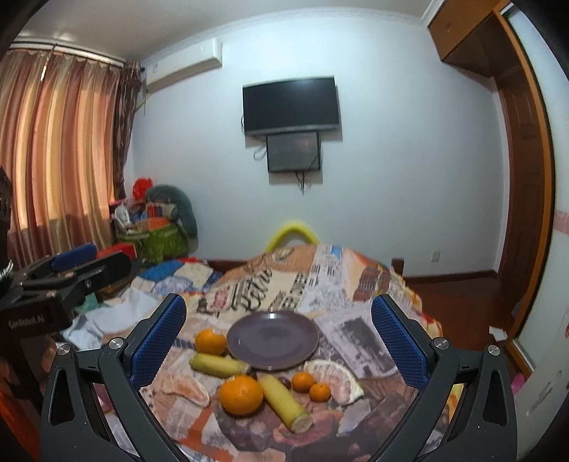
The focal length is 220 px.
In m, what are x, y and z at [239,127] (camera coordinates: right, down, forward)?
(-0.314, -0.879, 1.619)

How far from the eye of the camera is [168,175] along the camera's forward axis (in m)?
1.853

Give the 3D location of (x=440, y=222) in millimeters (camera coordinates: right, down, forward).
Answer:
(1347, -111, 1470)

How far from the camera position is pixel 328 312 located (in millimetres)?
515

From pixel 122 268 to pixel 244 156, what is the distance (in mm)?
1698

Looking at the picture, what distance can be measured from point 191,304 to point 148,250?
1.264m

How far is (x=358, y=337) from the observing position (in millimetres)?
419

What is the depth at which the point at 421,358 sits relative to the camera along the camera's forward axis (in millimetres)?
61

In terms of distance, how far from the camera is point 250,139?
1.629m

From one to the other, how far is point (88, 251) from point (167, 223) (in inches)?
67.82

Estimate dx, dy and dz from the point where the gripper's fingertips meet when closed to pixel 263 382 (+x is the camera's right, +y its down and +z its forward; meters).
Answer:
(-0.024, 0.192, 0.161)

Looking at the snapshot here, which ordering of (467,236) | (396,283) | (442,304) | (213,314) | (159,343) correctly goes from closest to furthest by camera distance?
(159,343)
(213,314)
(396,283)
(442,304)
(467,236)

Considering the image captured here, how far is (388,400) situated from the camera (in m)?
0.253

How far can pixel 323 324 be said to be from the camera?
18.51 inches

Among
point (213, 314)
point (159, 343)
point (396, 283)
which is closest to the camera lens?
point (159, 343)

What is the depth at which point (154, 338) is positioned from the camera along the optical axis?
7.6 centimetres

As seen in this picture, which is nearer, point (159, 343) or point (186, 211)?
point (159, 343)

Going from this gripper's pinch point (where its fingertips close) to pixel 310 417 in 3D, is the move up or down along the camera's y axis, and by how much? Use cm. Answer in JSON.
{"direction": "down", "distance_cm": 20.8}

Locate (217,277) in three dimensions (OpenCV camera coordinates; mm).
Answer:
(-340, 229, 1188)

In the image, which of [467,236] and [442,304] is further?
[467,236]

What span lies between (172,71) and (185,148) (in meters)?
0.814

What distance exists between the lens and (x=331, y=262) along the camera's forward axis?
2.706 ft

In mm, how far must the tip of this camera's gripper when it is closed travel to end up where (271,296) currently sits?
527

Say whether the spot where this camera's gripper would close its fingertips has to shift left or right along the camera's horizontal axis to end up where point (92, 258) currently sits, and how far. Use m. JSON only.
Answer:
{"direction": "left", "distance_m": 0.201}

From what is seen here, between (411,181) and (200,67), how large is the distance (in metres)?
2.054

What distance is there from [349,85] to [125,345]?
1872 millimetres

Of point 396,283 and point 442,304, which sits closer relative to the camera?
point 396,283
